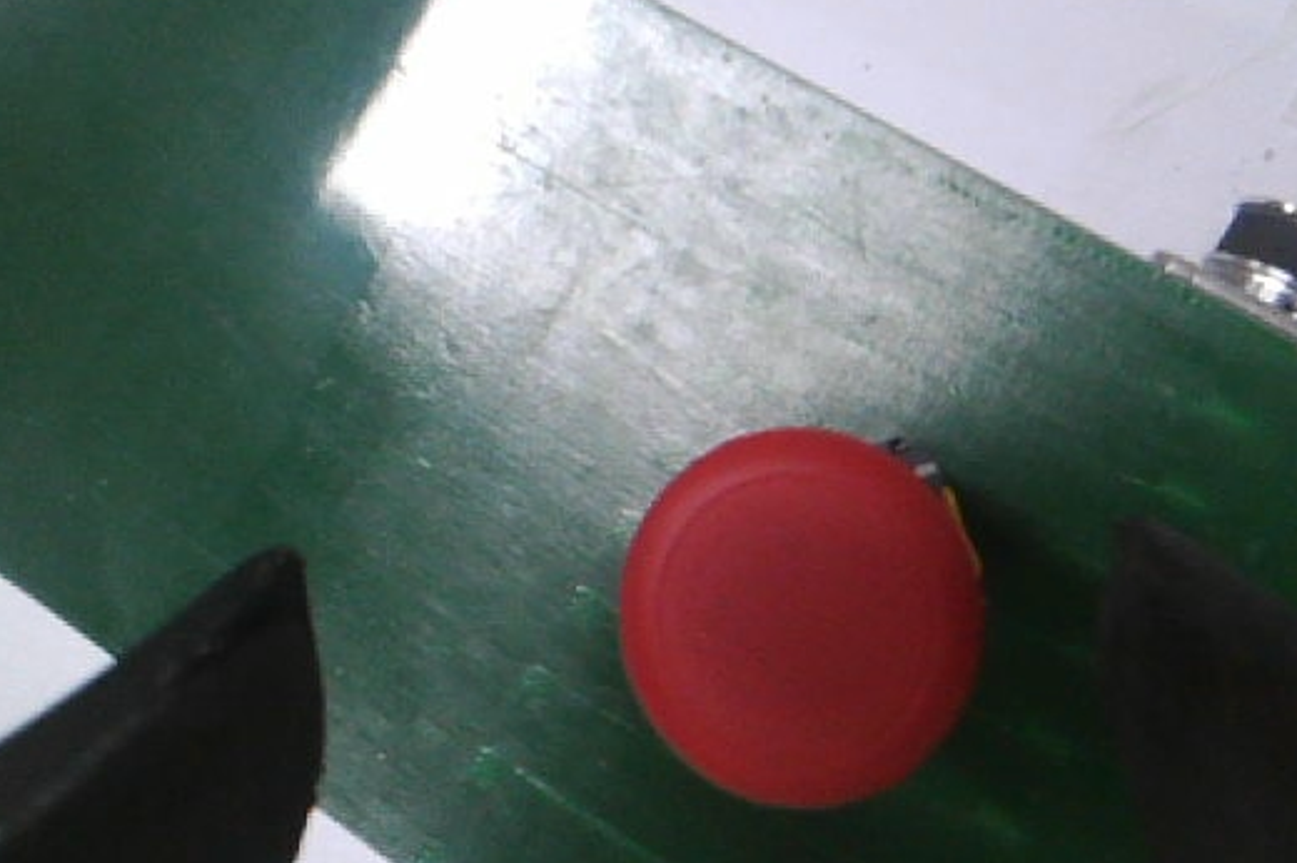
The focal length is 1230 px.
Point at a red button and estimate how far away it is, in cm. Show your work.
Location: (801, 587)
Endpoints: (803, 430), (803, 806)
Size in the image = 806 − 430 = 376 px
True size ≈ 3.9 cm
Depth = focal length × true size ÷ size in the image = 1230 × 3.9 ÷ 376 = 12.8 cm
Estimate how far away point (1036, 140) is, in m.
0.27
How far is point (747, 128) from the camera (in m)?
0.21
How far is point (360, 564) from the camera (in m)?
0.21
